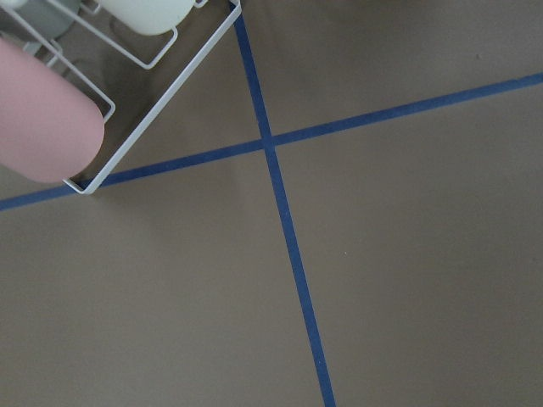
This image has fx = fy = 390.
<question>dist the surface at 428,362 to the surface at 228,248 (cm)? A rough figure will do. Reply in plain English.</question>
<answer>A string stretched from the surface at 428,362 to the surface at 228,248 would measure 20 cm.</answer>
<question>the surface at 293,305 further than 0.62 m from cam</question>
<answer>no</answer>
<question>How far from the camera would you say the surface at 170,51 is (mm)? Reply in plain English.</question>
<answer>From where the picture was taken, the surface at 170,51 is about 363 mm away.</answer>
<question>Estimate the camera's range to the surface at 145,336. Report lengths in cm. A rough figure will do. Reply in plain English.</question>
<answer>Measured from the camera, the surface at 145,336 is 35 cm away.</answer>
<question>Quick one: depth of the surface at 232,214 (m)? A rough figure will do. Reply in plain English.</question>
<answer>The distance between the lens and the surface at 232,214 is 0.36 m.</answer>
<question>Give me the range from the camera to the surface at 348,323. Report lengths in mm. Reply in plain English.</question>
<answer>The estimated depth of the surface at 348,323 from the camera is 351 mm.</answer>
